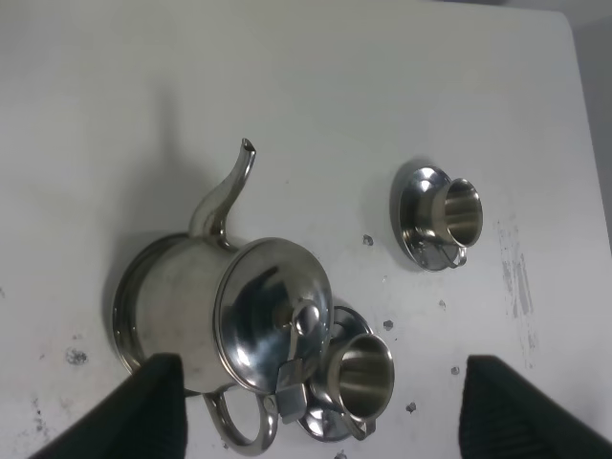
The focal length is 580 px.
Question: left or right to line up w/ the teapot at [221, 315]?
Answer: left

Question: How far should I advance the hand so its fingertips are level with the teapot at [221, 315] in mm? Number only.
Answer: 121

